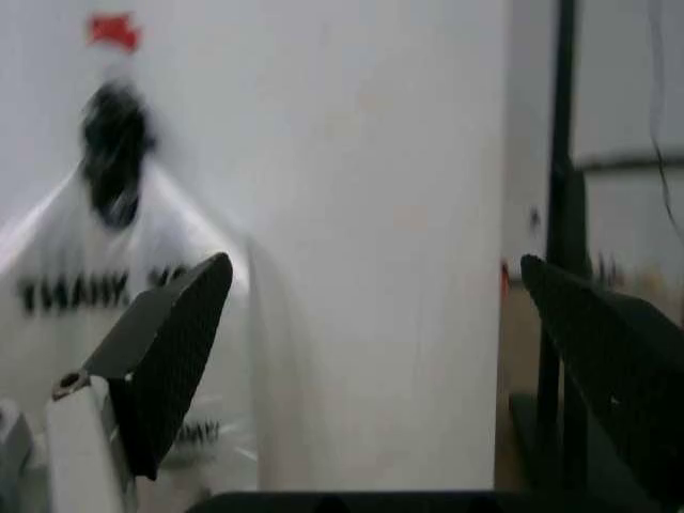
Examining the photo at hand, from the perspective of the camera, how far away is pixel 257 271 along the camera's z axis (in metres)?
0.459

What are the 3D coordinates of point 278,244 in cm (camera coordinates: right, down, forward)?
(-8.0, -1.4, 45.8)

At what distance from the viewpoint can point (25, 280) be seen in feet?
1.343

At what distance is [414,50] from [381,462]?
427mm

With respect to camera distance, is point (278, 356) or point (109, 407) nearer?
point (109, 407)

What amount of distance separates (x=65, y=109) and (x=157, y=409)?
0.487m

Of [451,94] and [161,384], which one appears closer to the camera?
[161,384]

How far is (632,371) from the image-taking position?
0.257 ft

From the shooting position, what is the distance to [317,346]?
0.475m

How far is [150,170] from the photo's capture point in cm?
41.5

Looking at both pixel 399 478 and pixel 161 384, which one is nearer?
pixel 161 384

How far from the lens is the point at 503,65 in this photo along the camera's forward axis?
0.458 m

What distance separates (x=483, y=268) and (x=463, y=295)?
40mm

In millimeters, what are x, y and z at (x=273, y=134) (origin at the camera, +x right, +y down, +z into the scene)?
(-85, -120, 445)

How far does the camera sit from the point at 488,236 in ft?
1.565

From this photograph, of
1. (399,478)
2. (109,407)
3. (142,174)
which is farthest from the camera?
(399,478)

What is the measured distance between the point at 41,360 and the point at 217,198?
26.2cm

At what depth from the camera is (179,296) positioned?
0.088 meters

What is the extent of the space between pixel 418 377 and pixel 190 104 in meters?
0.408

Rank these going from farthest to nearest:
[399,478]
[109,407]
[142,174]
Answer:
[399,478] > [142,174] > [109,407]

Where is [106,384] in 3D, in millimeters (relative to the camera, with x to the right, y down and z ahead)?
(-47, 19, 69)

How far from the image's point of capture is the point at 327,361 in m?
0.478

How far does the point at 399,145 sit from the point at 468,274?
164 mm
